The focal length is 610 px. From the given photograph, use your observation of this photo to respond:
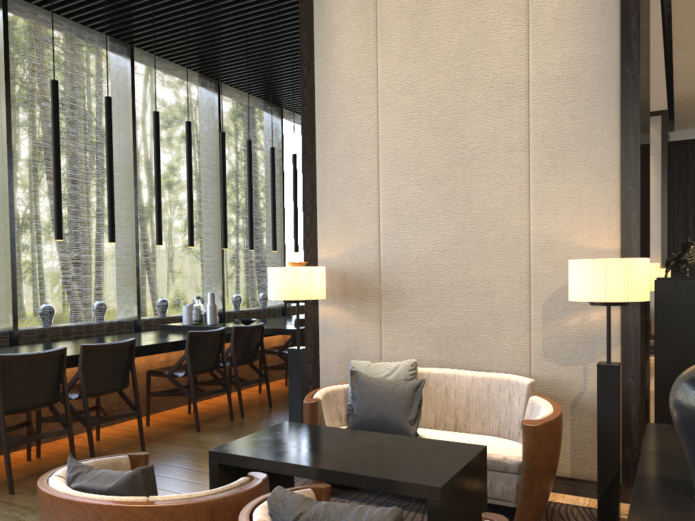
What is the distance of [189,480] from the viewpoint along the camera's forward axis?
369 cm

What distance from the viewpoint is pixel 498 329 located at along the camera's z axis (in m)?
3.59

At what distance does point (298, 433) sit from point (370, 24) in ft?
8.78

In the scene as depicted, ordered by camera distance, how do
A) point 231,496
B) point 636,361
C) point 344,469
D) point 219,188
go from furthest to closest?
point 219,188, point 636,361, point 344,469, point 231,496

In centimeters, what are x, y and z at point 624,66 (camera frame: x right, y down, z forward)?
(148, -104, 331)

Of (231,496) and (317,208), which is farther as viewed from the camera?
(317,208)

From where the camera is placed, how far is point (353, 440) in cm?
266

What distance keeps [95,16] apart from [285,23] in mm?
1912

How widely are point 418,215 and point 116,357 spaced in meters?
2.35

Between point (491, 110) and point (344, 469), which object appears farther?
point (491, 110)

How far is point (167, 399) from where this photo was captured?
226 inches

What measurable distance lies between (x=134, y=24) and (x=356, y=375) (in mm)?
5005

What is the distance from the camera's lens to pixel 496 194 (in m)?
3.62

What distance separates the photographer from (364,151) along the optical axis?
4041 mm

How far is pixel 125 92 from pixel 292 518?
6.58 meters

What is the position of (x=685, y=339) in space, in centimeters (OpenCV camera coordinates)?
(199, 47, 356)

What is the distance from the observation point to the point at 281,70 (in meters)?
8.06

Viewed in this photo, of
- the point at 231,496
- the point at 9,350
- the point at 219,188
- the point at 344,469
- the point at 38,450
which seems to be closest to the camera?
the point at 231,496

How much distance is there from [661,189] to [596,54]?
8.93 metres

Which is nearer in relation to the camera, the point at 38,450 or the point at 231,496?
the point at 231,496

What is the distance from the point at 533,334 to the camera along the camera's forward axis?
3494 mm

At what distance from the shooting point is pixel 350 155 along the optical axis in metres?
4.09

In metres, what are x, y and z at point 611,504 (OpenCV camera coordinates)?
(1.32, 1.22, 2.96)
